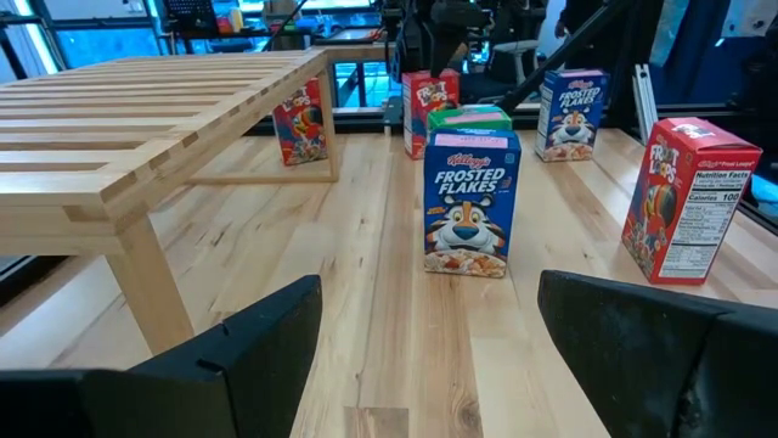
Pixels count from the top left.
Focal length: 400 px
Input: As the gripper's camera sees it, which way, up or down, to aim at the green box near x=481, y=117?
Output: up
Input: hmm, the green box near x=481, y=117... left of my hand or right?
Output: right
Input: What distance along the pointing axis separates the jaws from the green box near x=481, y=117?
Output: 0.280 meters
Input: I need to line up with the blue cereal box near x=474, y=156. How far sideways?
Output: right: 0.054 meters
